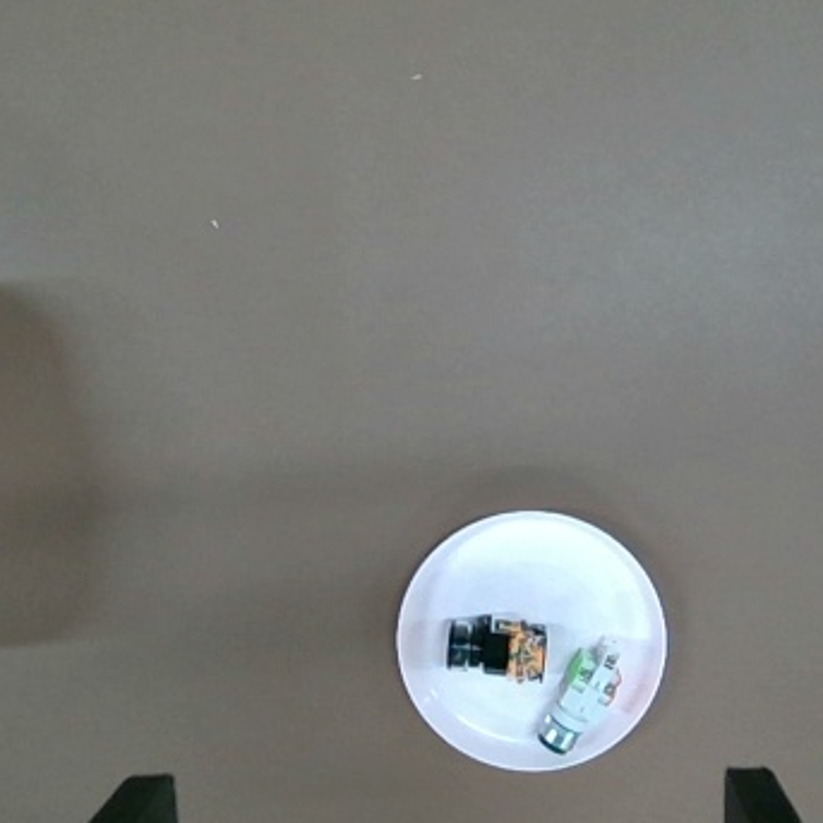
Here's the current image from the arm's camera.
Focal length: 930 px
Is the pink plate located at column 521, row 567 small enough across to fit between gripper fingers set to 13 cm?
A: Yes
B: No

B: No

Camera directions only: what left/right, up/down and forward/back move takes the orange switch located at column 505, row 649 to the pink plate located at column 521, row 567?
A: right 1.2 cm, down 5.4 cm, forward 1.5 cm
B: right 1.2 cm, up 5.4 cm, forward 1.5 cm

B: right 1.2 cm, up 5.4 cm, forward 1.5 cm

